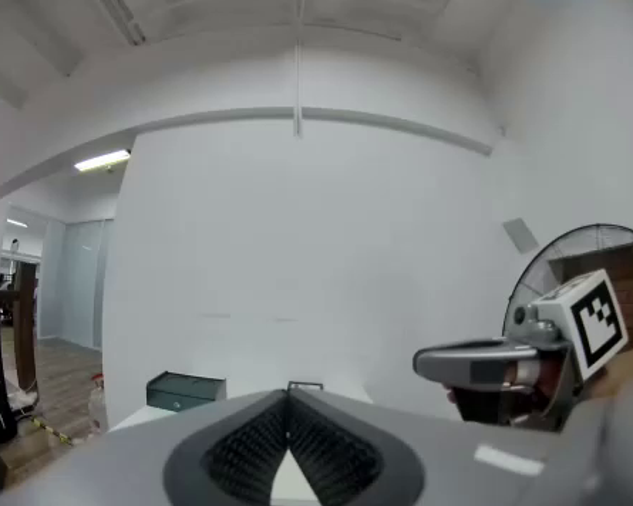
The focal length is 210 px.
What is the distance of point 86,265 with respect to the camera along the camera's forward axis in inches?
94.04

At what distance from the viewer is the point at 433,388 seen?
887 millimetres

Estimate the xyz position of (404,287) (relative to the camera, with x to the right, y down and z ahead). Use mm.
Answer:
(414, 153, 980)

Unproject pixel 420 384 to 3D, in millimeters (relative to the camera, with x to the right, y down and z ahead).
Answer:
(524, 606, 885)

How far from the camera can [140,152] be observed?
100.4 cm

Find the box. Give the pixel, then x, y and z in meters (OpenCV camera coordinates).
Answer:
(187, 391), at (-0.390, 0.423, 0.493)

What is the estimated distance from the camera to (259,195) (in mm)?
1003

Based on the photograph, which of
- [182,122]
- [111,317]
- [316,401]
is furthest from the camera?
[182,122]

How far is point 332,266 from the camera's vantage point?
0.962 m

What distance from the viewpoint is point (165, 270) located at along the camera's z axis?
868mm

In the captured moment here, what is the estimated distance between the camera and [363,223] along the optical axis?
1026 mm

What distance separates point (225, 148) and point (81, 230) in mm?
3941

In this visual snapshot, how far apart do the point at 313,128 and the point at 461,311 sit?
1.219m

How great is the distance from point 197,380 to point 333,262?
2.408 ft

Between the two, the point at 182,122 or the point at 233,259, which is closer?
the point at 233,259

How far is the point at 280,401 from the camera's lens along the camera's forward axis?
87mm

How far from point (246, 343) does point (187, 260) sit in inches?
18.97

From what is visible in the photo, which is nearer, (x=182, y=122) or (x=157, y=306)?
(x=157, y=306)
